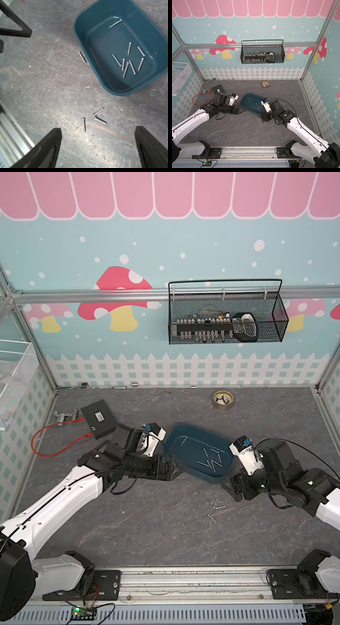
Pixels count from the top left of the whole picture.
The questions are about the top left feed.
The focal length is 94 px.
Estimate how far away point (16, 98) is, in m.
0.325
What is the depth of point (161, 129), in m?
0.220
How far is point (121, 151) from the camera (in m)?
0.227
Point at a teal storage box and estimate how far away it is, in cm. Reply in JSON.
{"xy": [80, 39], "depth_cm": 26.2}
